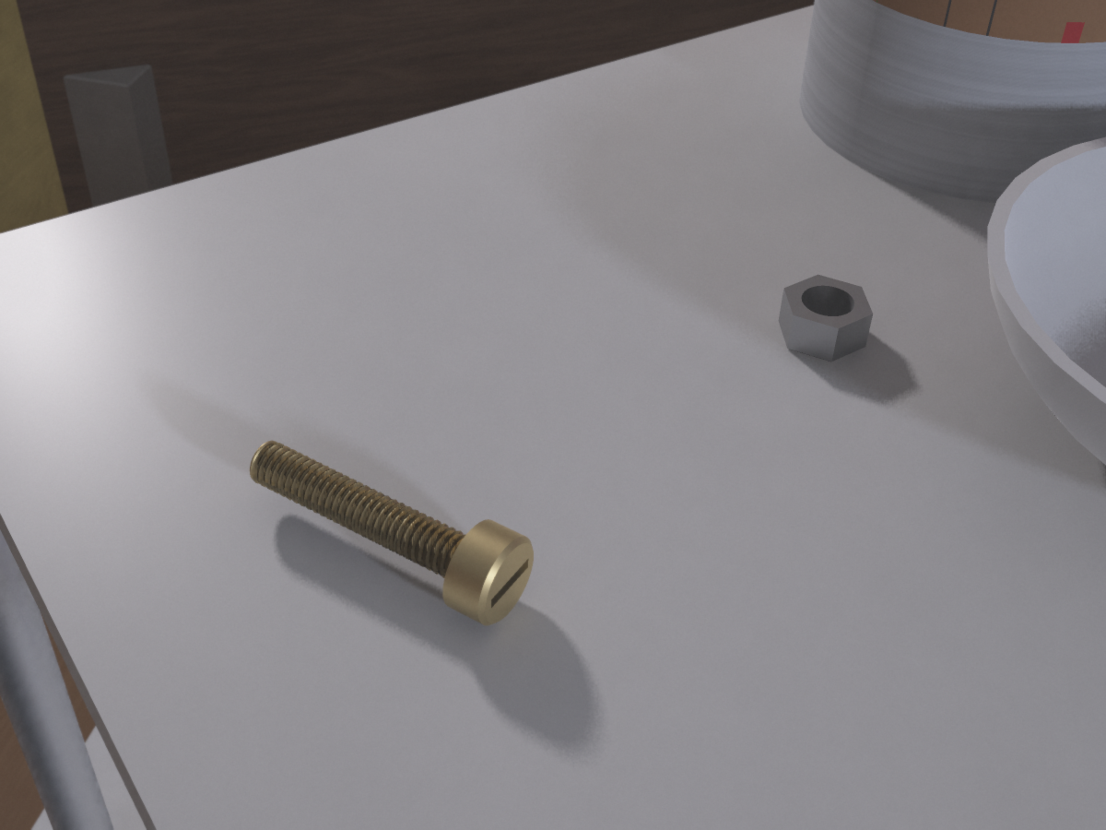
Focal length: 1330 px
Between the nut located at (819, 329) and the bolt located at (464, 561), the more distant from the lens is the nut.
Measured from the camera, the point at (11, 765) is 180.0 cm away.
Straight-line distance, the point at (838, 569) to the nut located at (819, 329): 5.8 cm.
